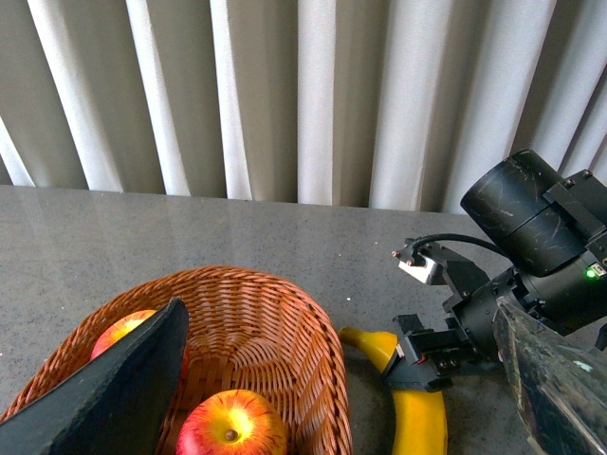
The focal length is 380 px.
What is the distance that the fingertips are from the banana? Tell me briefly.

Distance is 0.24 meters.

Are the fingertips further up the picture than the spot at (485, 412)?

Yes.

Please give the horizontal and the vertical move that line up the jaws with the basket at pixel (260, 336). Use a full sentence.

The move is 0.05 meters to the left and 0.22 meters down.

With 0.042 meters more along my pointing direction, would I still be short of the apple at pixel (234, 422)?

yes

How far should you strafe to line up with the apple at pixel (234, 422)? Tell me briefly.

About 0.05 meters to the left, I think.

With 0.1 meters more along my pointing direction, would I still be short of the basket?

yes

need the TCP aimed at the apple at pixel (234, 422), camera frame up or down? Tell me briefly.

The gripper should go down.

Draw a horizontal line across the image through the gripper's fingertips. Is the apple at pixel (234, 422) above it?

No.

